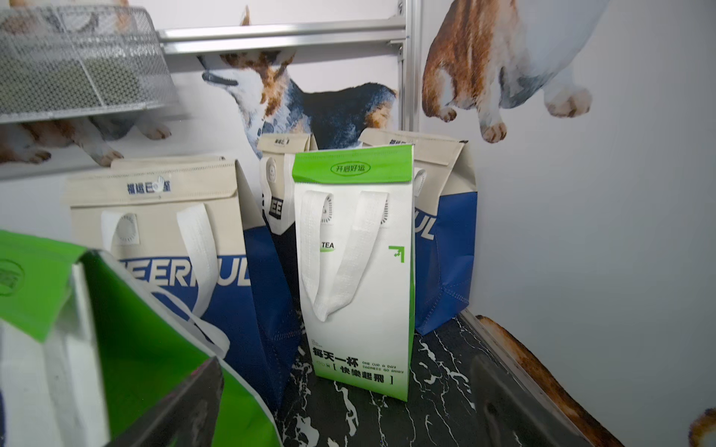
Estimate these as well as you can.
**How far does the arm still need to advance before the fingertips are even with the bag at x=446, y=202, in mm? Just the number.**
236

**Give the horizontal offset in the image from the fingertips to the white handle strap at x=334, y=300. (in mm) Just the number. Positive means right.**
-16

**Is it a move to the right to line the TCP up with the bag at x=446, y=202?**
Yes.

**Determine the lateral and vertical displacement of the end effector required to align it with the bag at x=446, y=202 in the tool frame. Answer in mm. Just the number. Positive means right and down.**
123, 28

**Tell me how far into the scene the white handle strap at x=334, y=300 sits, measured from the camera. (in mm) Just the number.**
257

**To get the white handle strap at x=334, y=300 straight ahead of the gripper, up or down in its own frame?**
down

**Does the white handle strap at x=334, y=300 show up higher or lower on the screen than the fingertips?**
Higher.

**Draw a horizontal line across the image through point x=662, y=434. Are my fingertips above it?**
Yes.

